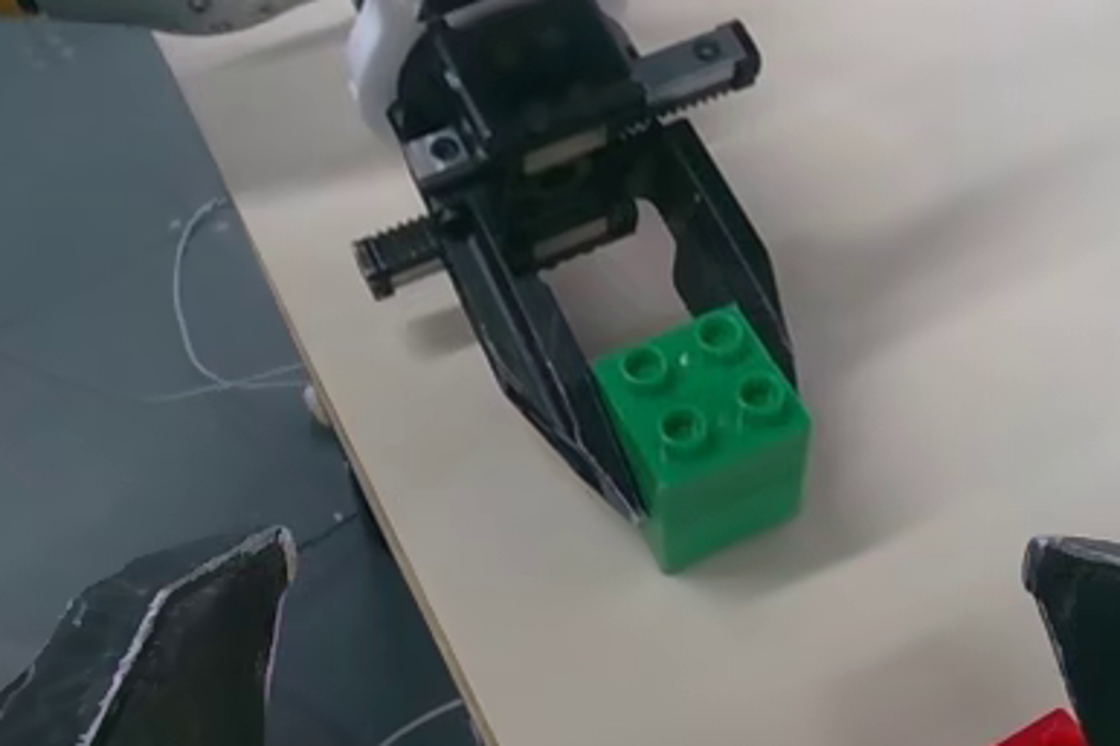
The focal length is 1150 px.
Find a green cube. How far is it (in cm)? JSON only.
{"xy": [709, 413], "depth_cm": 21.0}
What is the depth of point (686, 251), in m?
0.24
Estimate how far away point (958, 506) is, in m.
0.24
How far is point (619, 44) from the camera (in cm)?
21.9
